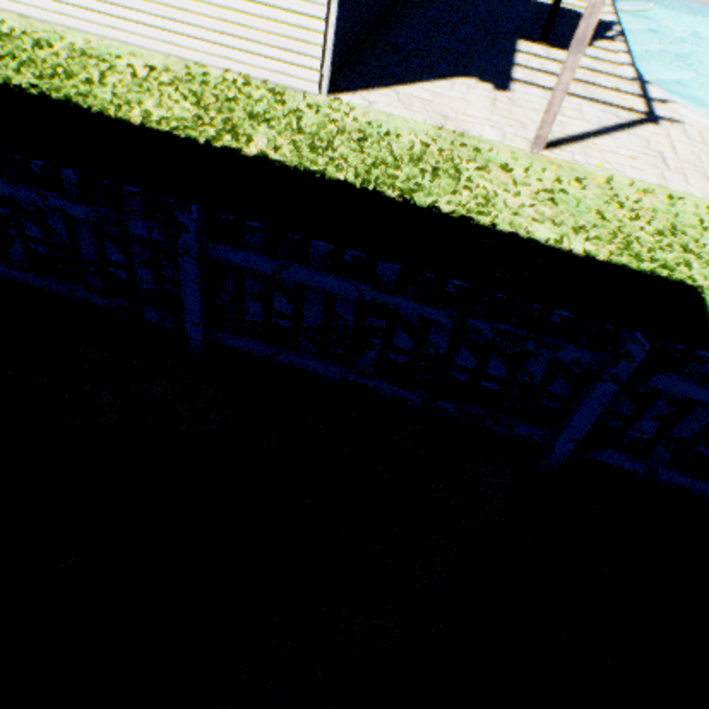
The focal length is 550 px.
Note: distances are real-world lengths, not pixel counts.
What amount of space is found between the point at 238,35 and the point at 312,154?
2495 millimetres

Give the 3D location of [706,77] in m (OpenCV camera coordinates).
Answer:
(12.22, -9.67, 17.71)

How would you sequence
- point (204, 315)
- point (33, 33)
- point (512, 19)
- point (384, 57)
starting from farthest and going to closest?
point (512, 19) > point (384, 57) > point (33, 33) > point (204, 315)

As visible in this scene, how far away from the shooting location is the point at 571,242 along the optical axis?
5831 millimetres

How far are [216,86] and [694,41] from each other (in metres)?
18.7

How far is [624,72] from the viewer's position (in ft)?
32.7

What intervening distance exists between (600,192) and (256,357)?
5.20m

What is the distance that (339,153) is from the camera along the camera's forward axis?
20.6ft

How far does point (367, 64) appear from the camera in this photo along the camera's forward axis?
832 centimetres

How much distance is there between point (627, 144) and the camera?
7.77 metres

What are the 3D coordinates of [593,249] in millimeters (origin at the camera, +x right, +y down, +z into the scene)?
(2648, -1207, 5929)

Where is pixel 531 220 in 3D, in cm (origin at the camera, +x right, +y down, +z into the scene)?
(200, -156, 601)

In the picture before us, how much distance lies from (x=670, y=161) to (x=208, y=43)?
6.83 m

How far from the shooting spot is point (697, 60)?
17333 mm

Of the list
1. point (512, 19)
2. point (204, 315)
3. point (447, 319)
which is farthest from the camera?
point (512, 19)

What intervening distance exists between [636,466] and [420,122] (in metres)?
5.44

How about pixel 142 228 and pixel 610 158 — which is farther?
pixel 610 158

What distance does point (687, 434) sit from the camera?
3.49m

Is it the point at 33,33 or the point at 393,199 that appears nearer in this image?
the point at 393,199

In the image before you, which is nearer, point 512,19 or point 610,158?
point 610,158

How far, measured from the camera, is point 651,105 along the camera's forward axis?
900cm

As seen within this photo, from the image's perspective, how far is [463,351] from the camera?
3485 mm

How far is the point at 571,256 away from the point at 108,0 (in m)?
7.04
